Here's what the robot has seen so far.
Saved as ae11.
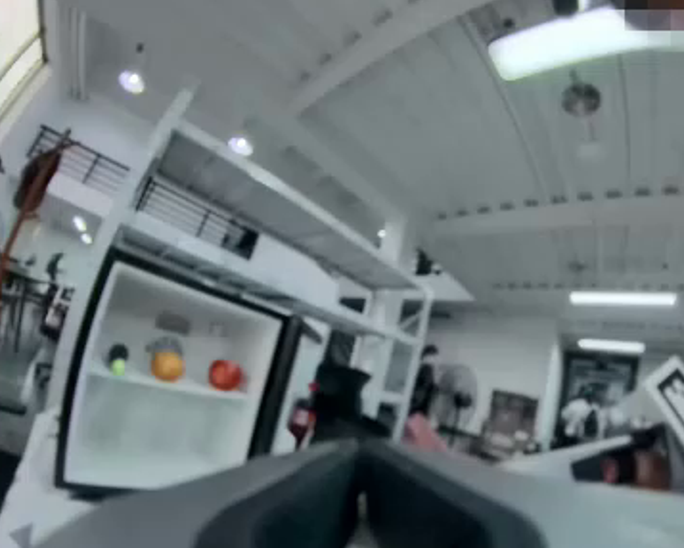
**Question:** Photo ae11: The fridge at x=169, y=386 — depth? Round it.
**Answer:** approx. 0.5 meters

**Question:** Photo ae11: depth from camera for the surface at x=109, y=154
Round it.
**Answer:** approx. 4.2 meters

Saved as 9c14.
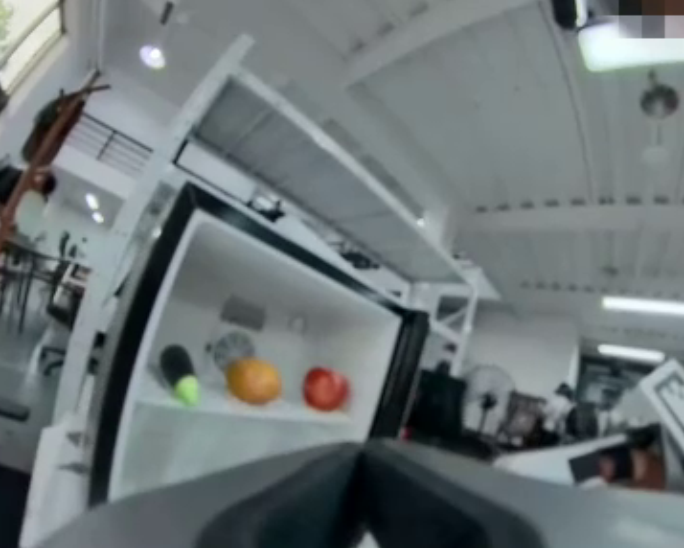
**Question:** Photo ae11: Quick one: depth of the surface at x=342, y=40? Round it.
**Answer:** approx. 1.5 meters

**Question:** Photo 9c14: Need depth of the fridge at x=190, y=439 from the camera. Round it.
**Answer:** approx. 0.4 meters

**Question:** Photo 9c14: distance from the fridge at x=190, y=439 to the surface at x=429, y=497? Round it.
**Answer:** approx. 0.5 meters

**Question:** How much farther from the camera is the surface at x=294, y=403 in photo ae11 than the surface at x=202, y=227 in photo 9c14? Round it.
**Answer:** 0.5 meters

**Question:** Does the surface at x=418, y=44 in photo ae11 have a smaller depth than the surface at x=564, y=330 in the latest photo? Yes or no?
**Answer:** yes

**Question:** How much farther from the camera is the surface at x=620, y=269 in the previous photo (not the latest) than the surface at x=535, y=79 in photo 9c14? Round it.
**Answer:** 1.2 meters

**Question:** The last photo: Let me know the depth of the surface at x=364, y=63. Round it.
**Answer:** approx. 1.5 meters

